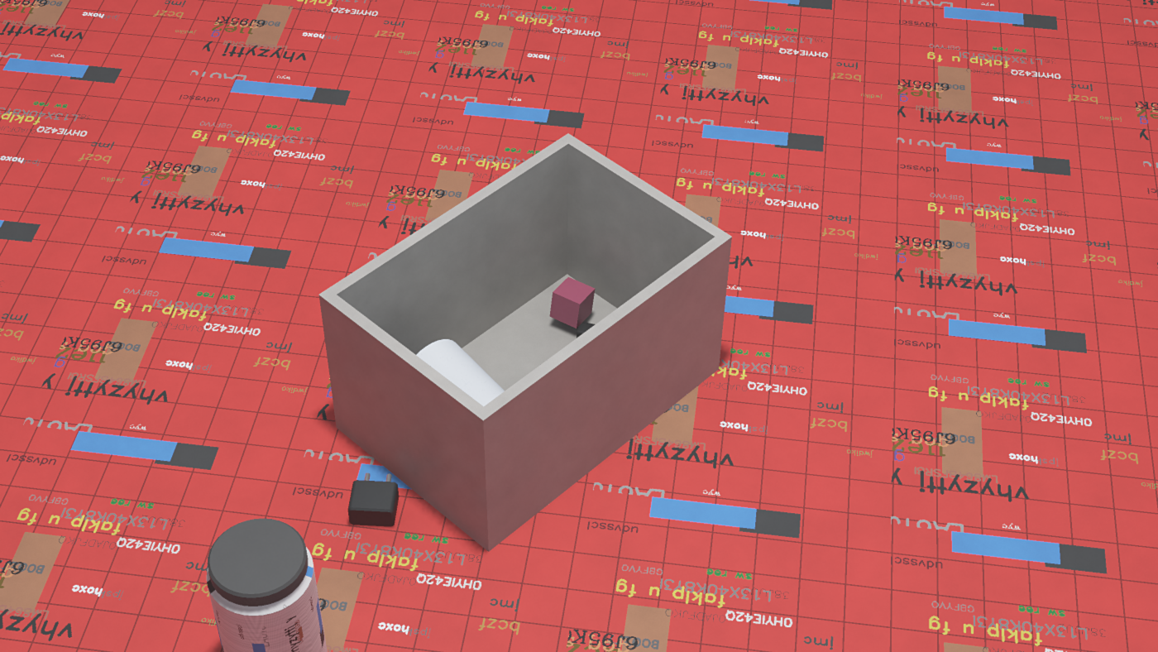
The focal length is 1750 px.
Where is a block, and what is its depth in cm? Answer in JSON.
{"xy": [571, 302], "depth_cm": 164.8}
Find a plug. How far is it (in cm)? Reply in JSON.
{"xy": [373, 502], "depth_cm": 150.3}
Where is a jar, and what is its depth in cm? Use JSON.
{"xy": [265, 589], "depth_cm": 129.5}
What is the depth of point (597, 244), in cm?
166.7
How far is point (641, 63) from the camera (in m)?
1.98
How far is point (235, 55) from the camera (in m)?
1.98
